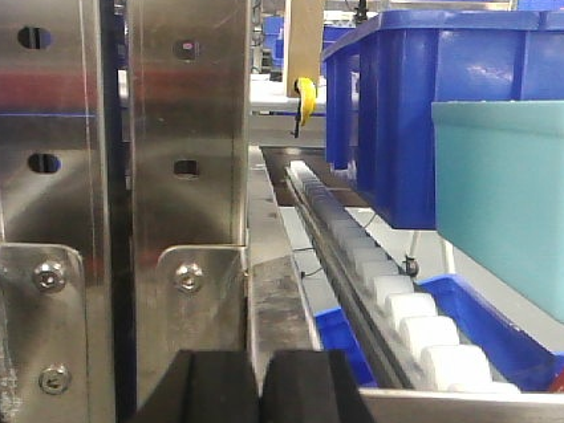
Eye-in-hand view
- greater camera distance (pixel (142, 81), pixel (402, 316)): pixel (402, 316)
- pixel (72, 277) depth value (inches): 11.0
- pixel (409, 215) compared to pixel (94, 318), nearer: pixel (94, 318)
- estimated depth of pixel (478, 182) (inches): 17.4
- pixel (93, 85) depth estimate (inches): 10.1
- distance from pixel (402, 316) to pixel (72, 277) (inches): 6.7
